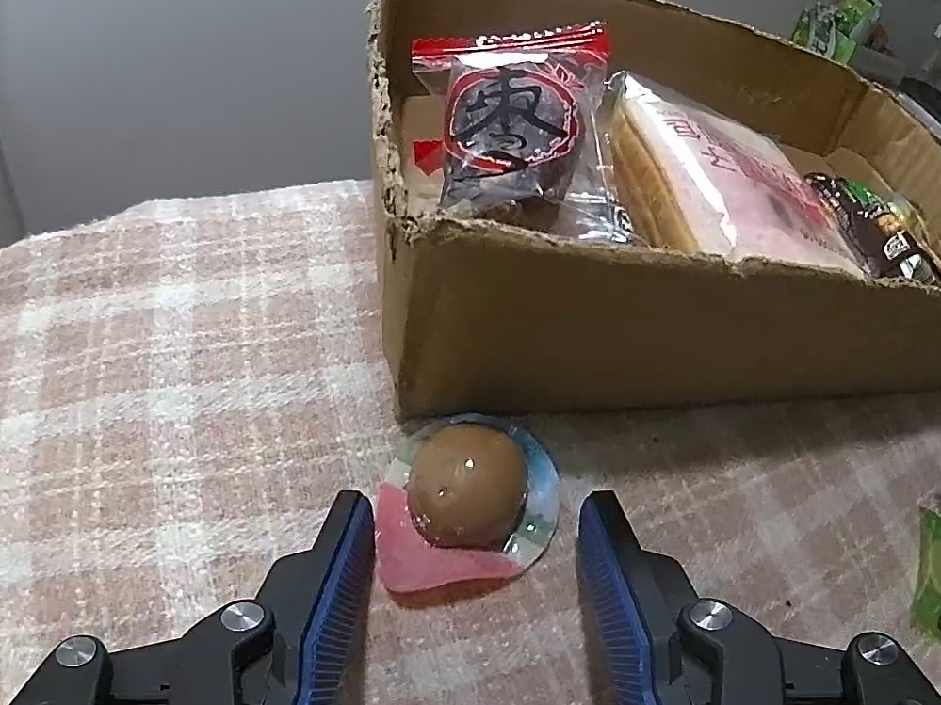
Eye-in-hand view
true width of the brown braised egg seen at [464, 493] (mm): 26
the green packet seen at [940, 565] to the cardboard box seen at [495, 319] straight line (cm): 16.8
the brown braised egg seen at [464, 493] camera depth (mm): 120
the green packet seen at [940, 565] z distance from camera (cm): 13.6
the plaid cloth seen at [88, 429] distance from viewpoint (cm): 12.5
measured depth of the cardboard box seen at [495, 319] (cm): 11.1
